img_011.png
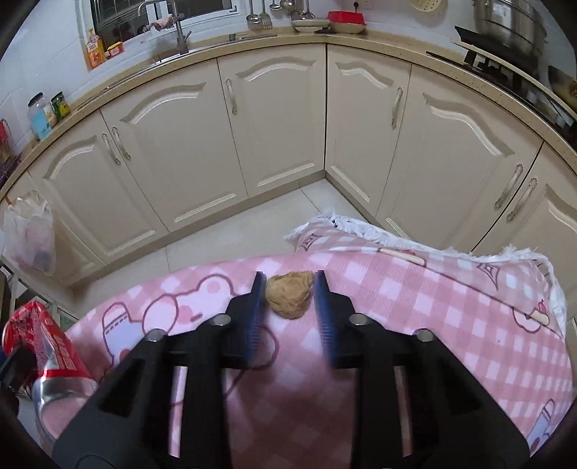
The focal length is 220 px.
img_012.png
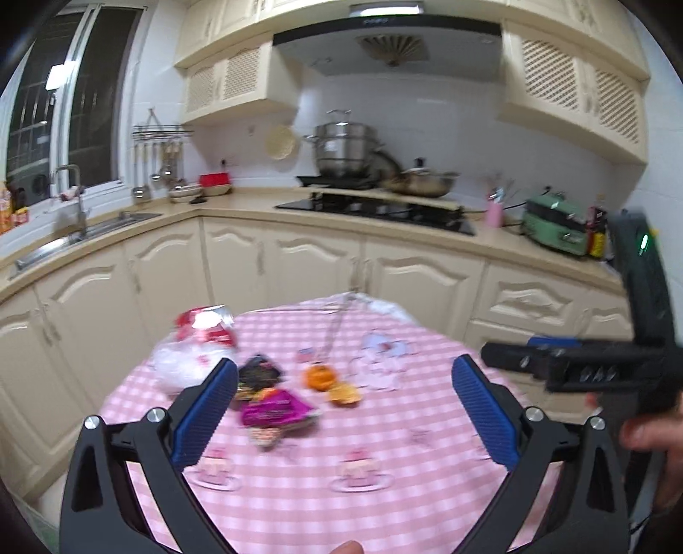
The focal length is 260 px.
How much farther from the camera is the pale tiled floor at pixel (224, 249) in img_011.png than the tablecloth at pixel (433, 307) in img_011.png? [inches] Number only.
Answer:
34.3
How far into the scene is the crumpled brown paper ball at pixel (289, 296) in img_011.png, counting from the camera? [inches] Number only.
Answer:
4.5
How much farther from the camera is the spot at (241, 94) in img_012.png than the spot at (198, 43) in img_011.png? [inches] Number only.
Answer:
8.9
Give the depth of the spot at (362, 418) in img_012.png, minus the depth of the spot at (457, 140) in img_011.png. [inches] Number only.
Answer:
-6.2
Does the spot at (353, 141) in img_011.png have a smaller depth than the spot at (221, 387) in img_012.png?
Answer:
Nope.
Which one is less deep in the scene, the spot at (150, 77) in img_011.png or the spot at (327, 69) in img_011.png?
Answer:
spot at (150, 77) in img_011.png
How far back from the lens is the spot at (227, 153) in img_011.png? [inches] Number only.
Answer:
33.1
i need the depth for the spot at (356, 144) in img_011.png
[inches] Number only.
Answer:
32.9
